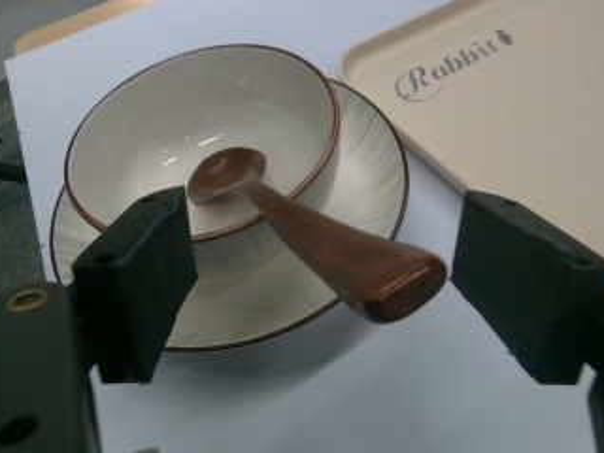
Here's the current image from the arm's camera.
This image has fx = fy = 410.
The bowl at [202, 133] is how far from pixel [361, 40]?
14.7cm

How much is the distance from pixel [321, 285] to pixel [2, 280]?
115.7cm

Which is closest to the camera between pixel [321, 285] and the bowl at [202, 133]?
pixel [321, 285]

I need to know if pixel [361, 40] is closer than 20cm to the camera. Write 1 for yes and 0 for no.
0

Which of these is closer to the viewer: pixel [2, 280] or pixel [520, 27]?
pixel [520, 27]

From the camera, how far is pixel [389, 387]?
16.9cm

